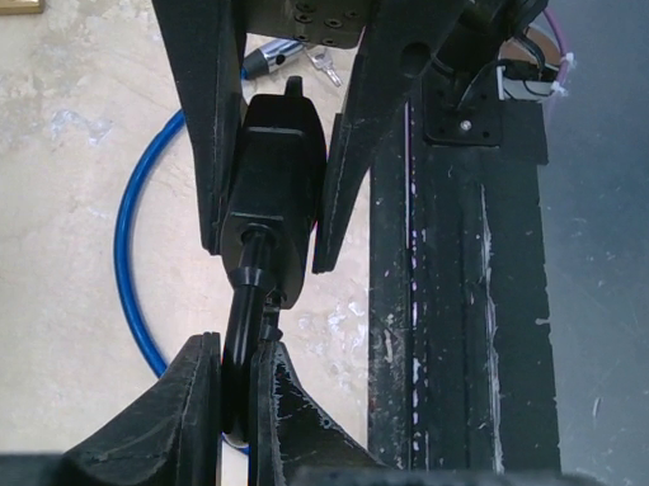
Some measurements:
Query: distance camera the slim black key @ [244, 314]
Answer in mm. A rough figure will do. Format: JSON
Result: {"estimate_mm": 141}
Query: Which of pixel [374, 433] and pixel [121, 9] is the camera farther from? Format: JSON
Result: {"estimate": "pixel [121, 9]"}
Query: Camera distance of pixel [481, 185], in mm? A rough figure will do. Format: JSON
Result: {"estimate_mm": 502}
Query: I'd like to know which is nearer the camera: pixel [595, 466] or pixel [249, 155]. Format: JSON
Result: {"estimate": "pixel [249, 155]"}
